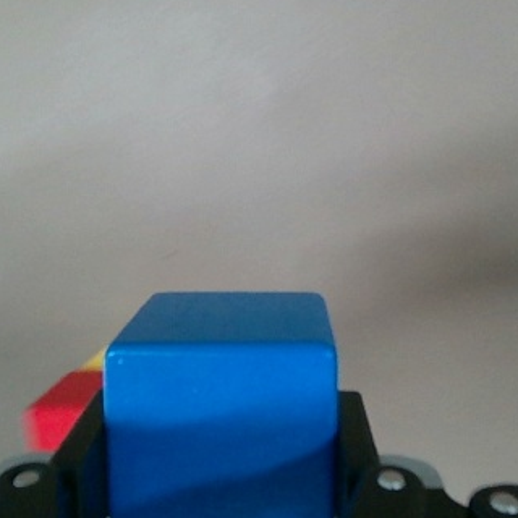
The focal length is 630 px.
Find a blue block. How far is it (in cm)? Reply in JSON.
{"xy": [220, 381], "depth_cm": 13.7}
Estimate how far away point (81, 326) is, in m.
0.42
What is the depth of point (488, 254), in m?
0.36
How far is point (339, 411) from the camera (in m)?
0.14
